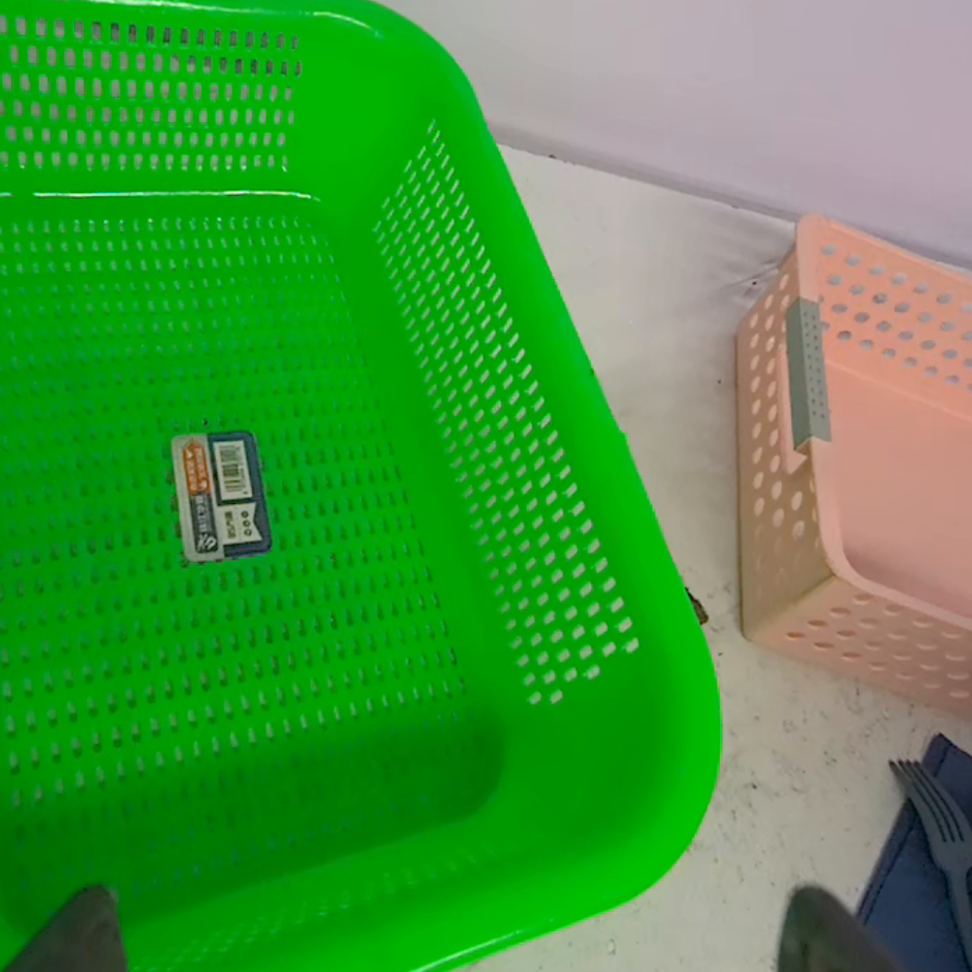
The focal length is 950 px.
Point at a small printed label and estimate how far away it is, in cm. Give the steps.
Location: (219, 462)
Opposite edges: (211, 434), (228, 557)
Apparent span = √((228 − 211)² + (557 − 434)²) = 124 px
Real span ≈ 5.1 cm
Depth = focal length × real span ÷ apparent span = 950 × 5.1 ÷ 124 = 39.1 cm
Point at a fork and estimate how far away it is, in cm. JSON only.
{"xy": [947, 824], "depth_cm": 42.4}
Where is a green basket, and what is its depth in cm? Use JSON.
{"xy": [153, 212], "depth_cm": 45.5}
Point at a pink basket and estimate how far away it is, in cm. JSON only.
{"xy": [909, 374], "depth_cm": 56.6}
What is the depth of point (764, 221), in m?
0.63
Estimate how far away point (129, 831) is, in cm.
32.2
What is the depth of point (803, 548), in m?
0.41
